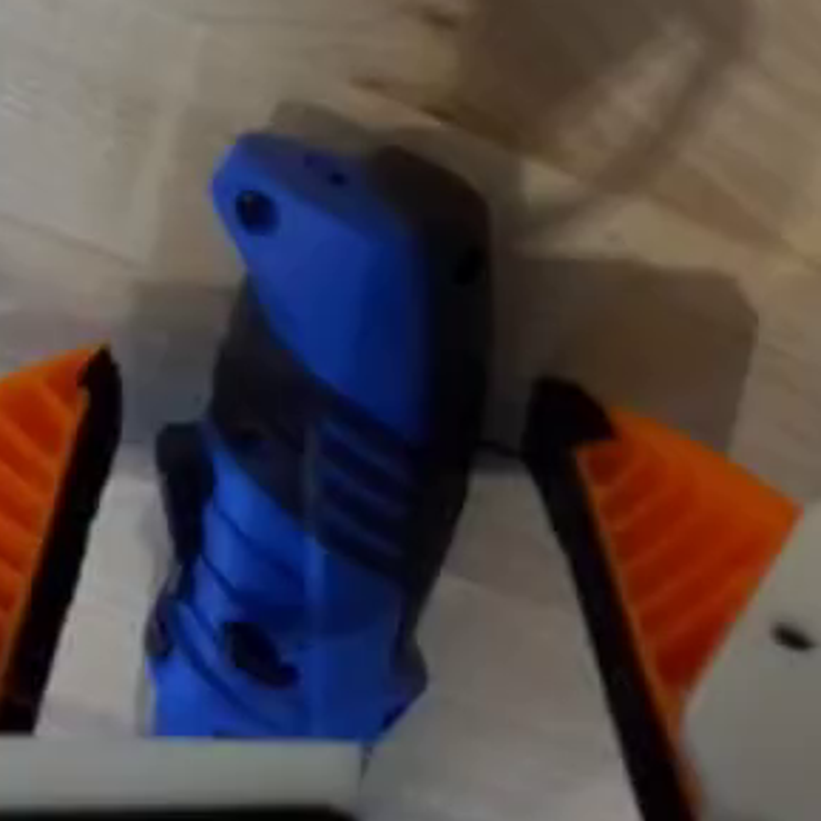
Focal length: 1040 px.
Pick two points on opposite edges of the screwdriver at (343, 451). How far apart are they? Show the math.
Real size ≈ 5.7 cm
Endpoints: (167, 428), (471, 469)
Size in the image = √((471 - 167)² + (469 - 428)²) = 307 px
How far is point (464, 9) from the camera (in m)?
0.17
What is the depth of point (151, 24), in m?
0.17
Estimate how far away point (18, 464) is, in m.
0.17
